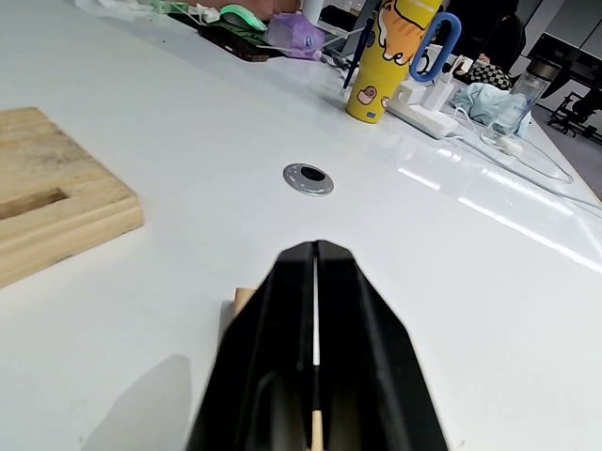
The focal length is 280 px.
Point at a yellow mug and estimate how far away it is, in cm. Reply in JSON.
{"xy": [400, 37], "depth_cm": 42.2}
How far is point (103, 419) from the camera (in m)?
0.122
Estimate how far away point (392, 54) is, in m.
0.438
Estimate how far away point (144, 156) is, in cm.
25.4
